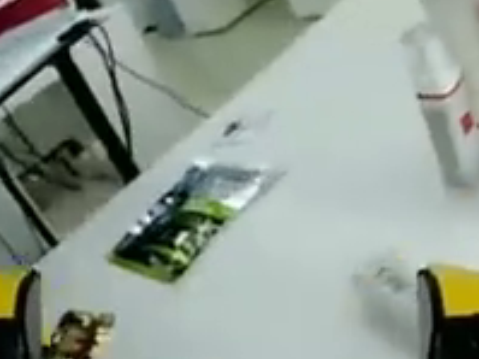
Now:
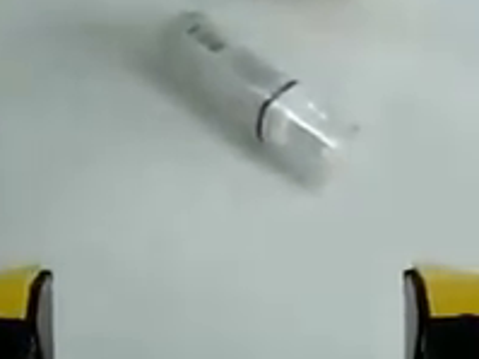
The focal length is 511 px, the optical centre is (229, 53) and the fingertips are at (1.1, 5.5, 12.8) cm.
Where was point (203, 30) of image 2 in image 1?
[390, 271]
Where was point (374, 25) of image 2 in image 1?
out of view
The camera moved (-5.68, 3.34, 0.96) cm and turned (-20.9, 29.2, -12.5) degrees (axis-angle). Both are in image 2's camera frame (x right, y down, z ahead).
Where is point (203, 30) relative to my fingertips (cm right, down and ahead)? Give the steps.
In image 1: (390, 271)
Lens distortion: too large to triangulate
Depth by eye ≈ 28.2 cm
Right of the camera = (x − centre x) × depth ÷ focal length = (203 − 229) × 28.2 ÷ 511 = -1.4 cm
Down from the camera = (y − centre y) × depth ÷ focal length = (30 − 53) × 28.2 ÷ 511 = -1.3 cm
Offset = (right, down, depth) − fingertips = (-1.4, -1.3, 28.2) − (1.1, 5.5, 12.8) = (-2.5, -6.8, 15.4) cm
Between the fingers? no
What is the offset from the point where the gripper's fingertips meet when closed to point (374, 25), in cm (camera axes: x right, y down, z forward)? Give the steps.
In image 1: out of view, so can't triangulate
Depth by eye ≈ 33.3 cm
Right of the camera ≈ 9.7 cm
Down from the camera ≈ -1.9 cm
Offset = (right, down, depth) − fingertips = (9.7, -1.9, 33.3) − (1.1, 5.5, 12.8) = (8.6, -7.4, 20.5) cm
Between the fingers? no
